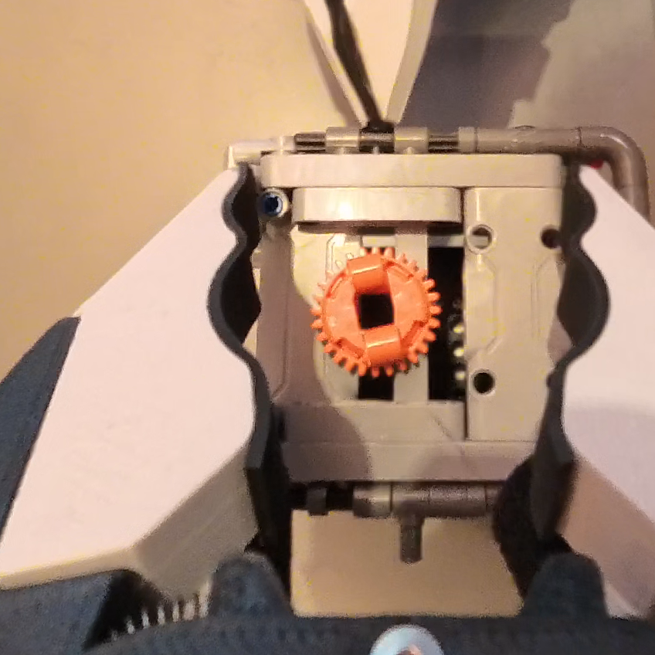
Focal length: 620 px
[request] Tell me how far it is between the point at (577, 27) and the grey block model near (409, 329).
[reply] 17.9 centimetres
[request] Is the grey block model near (409, 329) farther from the camera than the point at (638, 427)? Answer yes or no.
[reply] yes
[request] Estimate the distance between the camera and the point at (364, 500).
[reply] 13.8 centimetres
[request] The point at (364, 500) is how far from the point at (608, 565)?
[reply] 7.3 centimetres
